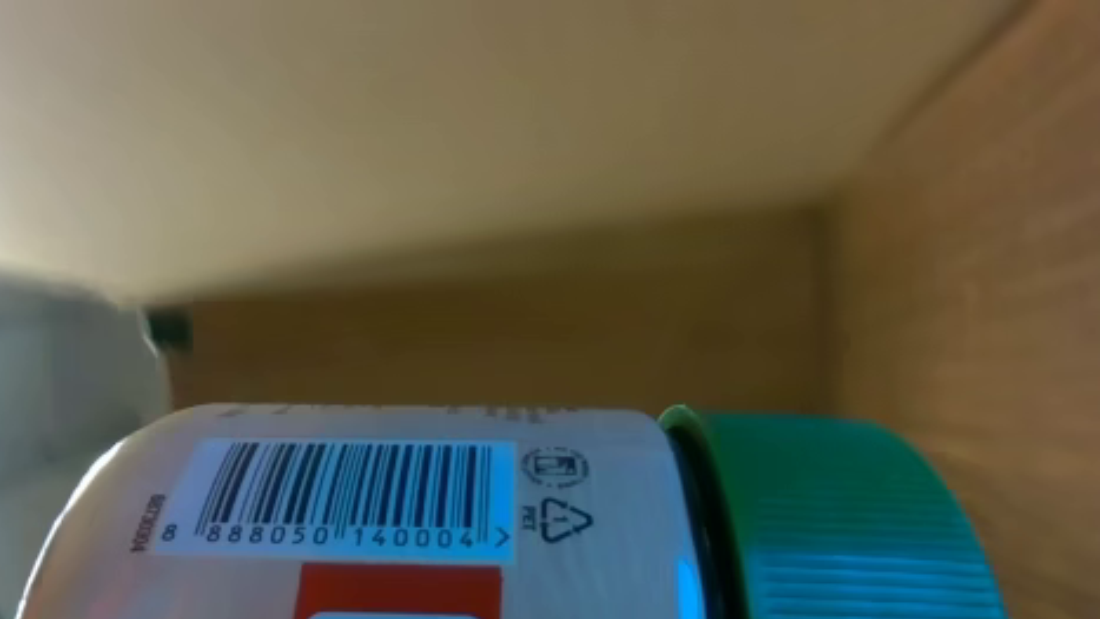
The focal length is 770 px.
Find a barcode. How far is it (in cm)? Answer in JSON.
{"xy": [276, 495], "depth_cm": 7.2}
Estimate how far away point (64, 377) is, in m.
2.12
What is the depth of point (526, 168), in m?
0.50
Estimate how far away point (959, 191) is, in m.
0.39
